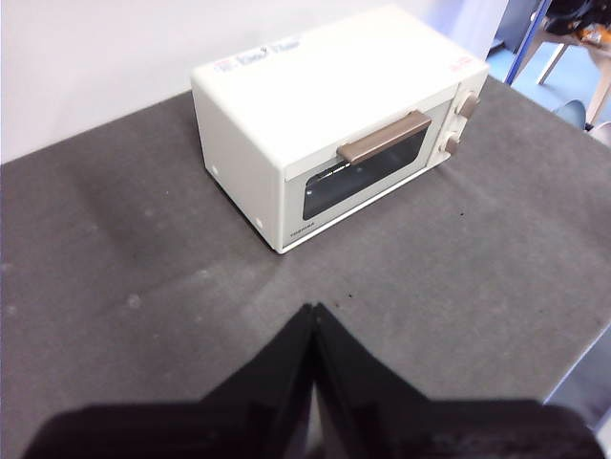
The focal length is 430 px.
<question>Does the surface at (375,348) or the surface at (510,191) sit farther from the camera? Return JSON.</question>
<answer>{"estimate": "surface at (510,191)"}</answer>
<question>Does the surface at (418,195) or the surface at (499,310) sit farther from the camera? Return JSON.</question>
<answer>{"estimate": "surface at (418,195)"}</answer>
<question>Does the surface at (235,135) or the surface at (235,220) sit farther from the camera? Return JSON.</question>
<answer>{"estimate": "surface at (235,220)"}</answer>
<question>In this picture, how far from the camera is the surface at (496,129)? Measure in cm. No need to be exact. Return JSON.</question>
<answer>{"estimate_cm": 85}</answer>
<question>So how far is the surface at (235,135) from the surface at (496,129)? Measure in cm. No need to be exact. Return JSON.</question>
<answer>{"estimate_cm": 56}</answer>
<question>distance from the surface at (235,220) to the surface at (418,195)? Measure in cm. No need to be exact. Return JSON.</question>
<answer>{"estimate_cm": 31}</answer>
